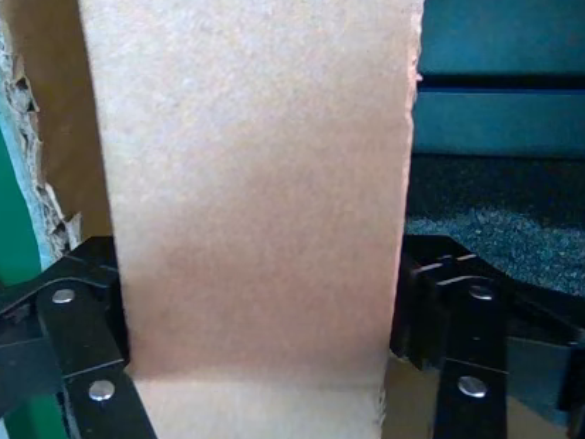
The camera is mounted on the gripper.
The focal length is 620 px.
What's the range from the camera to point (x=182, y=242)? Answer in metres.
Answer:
0.118 m.
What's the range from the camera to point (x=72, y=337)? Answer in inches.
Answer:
4.1 in.
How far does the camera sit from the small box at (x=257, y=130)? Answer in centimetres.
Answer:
11.0 cm.
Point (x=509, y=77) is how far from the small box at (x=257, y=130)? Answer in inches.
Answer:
11.6 in.
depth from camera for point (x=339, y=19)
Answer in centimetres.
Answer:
10.2 cm.
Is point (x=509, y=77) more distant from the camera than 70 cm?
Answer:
No.
